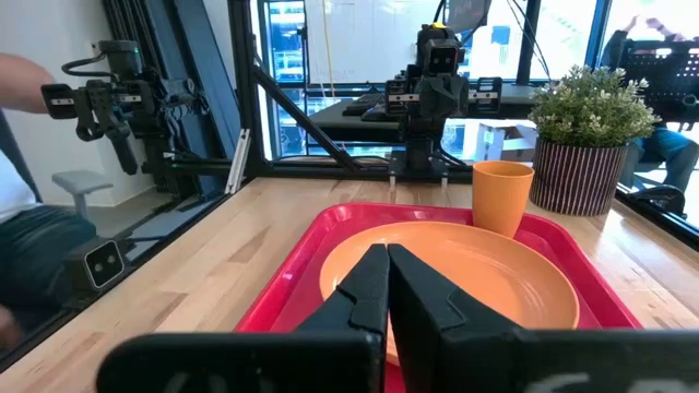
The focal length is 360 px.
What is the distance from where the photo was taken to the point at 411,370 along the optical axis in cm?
7.8

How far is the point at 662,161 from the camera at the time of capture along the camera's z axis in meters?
2.547

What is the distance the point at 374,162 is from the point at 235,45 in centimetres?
37.8

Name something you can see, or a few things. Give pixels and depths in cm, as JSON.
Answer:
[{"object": "cup", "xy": [501, 197], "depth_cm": 46.6}]

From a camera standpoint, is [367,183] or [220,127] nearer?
[367,183]

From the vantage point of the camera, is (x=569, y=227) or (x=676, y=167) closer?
(x=569, y=227)

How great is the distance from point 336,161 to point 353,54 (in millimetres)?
2646

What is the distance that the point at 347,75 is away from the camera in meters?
3.196

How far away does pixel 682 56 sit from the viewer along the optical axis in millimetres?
2031

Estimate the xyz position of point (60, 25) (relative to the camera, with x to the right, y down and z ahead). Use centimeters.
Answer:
(-189.4, -111.7, 226.8)

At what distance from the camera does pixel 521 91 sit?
44.40 inches

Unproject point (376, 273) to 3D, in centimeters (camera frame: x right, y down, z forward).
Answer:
(0.5, 1.7, 8.2)

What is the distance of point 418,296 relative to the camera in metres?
0.071

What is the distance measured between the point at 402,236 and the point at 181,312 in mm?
270

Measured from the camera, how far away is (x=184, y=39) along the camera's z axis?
2670mm

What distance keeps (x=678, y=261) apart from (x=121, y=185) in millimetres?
3057

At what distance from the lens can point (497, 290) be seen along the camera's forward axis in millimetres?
383

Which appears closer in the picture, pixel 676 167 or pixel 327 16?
pixel 676 167
